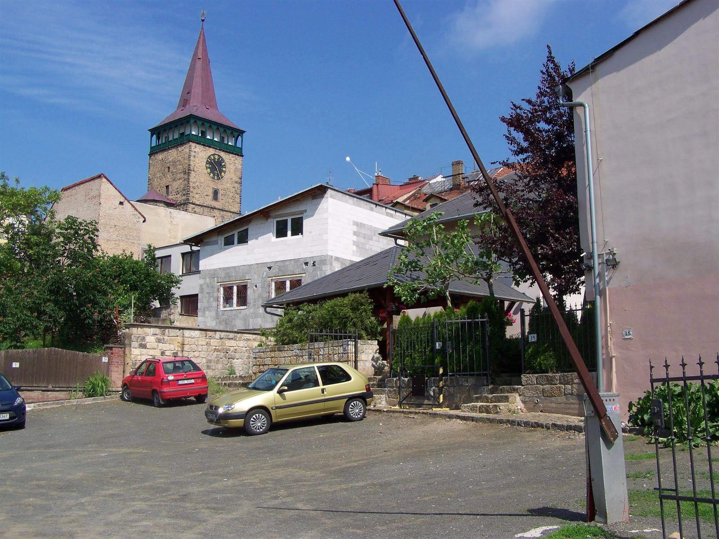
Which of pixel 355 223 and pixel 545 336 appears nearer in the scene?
pixel 545 336

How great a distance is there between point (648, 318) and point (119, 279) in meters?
35.0

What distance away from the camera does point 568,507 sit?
24.3ft

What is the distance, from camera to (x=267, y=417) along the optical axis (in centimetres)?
1489

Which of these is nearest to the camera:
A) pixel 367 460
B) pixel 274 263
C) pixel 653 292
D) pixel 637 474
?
pixel 637 474

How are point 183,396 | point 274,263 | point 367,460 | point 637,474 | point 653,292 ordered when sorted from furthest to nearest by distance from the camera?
1. point 274,263
2. point 183,396
3. point 653,292
4. point 367,460
5. point 637,474

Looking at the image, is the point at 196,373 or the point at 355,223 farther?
the point at 355,223

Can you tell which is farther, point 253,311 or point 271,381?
point 253,311

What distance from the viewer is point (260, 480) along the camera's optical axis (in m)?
10.2

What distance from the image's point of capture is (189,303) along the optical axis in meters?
43.6

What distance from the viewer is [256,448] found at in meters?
13.2

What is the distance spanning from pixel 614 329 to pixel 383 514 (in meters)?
8.31

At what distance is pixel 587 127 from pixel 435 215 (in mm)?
4396

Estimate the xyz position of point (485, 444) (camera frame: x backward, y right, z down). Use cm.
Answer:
(-1205, 220, 305)

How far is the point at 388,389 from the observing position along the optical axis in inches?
699

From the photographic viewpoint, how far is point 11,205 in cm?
3678

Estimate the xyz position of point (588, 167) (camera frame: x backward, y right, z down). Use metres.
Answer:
(-14.73, 4.89, -2.18)

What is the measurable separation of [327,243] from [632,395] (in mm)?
20024

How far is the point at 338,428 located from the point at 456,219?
1307 cm

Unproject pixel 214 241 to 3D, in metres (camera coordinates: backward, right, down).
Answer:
(-36.72, -7.70, -1.49)

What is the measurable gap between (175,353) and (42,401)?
15.3ft

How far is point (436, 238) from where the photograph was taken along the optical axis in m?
18.5

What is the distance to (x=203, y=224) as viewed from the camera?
5897cm
